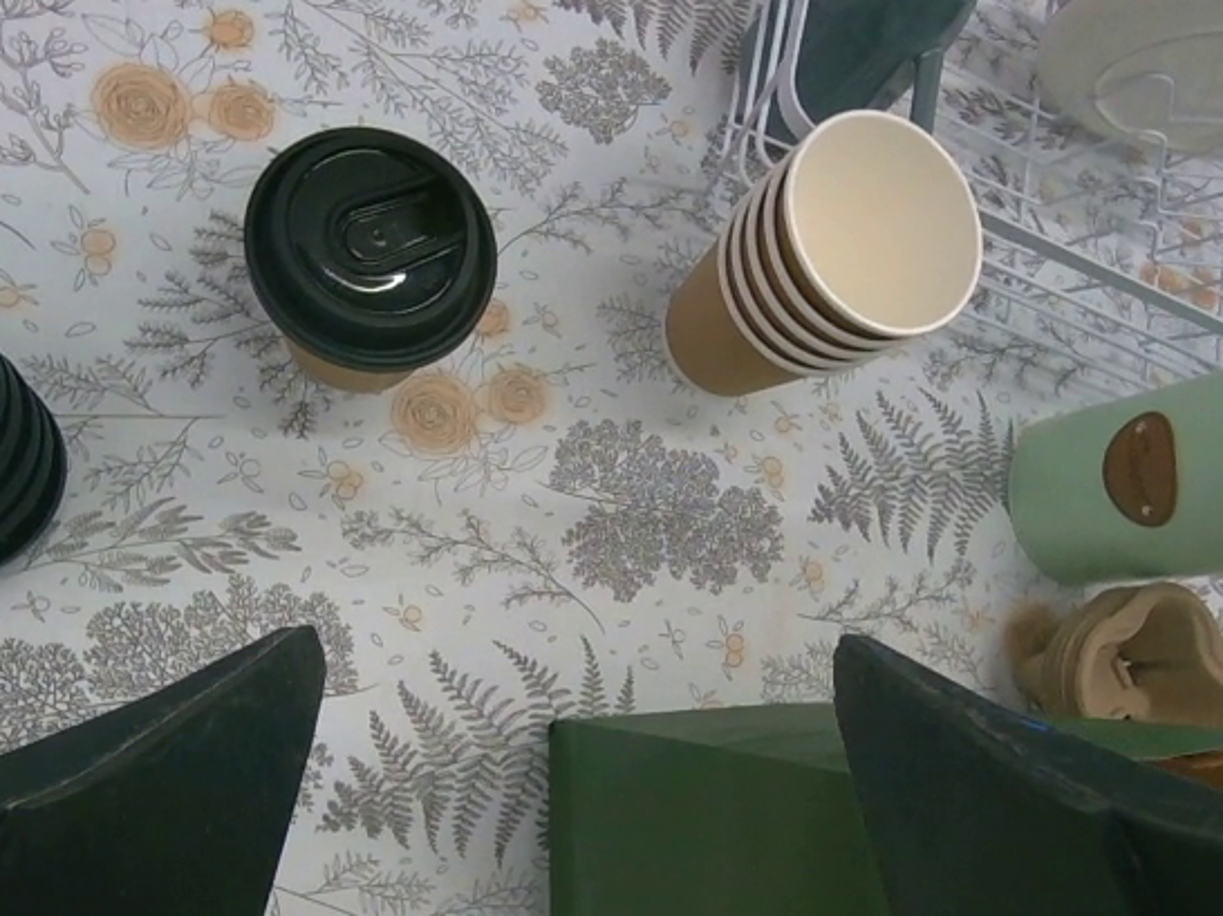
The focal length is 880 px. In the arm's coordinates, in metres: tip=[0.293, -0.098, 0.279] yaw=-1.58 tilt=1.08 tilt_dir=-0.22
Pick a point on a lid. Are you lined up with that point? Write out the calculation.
Lid: at (368, 234)
Going straight down, the gripper lands at: (370, 671)
Offset right in the picture ≈ -0.021 m
Offset up in the picture ≈ 0.148 m
Picture right, in the arm's axes = (cos(yaw), sin(yaw)) = (cos(-1.58), sin(-1.58)) = (-0.009, -1.000)
Picture up, in the arm's axes = (-sin(yaw), cos(yaw)) = (1.000, -0.009)
Move = offset right × picture right + offset up × picture up = -0.021 × (-0.009, -1.000) + 0.148 × (1.000, -0.009) = (0.148, 0.020) m
Target = tip + move = (0.293, -0.098) + (0.148, 0.020) = (0.441, -0.078) m
Length of the move = √(0.148² + 0.020²) = 0.149 m
Lined up (within 0.02 m)? 0.149 ≥ 0.02, so no
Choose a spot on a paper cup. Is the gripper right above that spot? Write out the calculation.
Paper cup: at (881, 236)
Going straight down, the gripper lands at: (370, 671)
Offset right in the picture ≈ 0.161 m
Offset up in the picture ≈ 0.160 m
Picture right, in the arm's axes = (cos(yaw), sin(yaw)) = (cos(-1.58), sin(-1.58)) = (-0.009, -1.000)
Picture up, in the arm's axes = (-sin(yaw), cos(yaw)) = (1.000, -0.009)
Move = offset right × picture right + offset up × picture up = 0.161 × (-0.009, -1.000) + 0.160 × (1.000, -0.009) = (0.159, -0.162) m
Target = tip + move = (0.293, -0.098) + (0.159, -0.162) = (0.452, -0.260) m
Length of the move = √(0.159² + (-0.162)²) = 0.227 m
Lined up (within 0.02 m)? 0.227 ≥ 0.02, so no
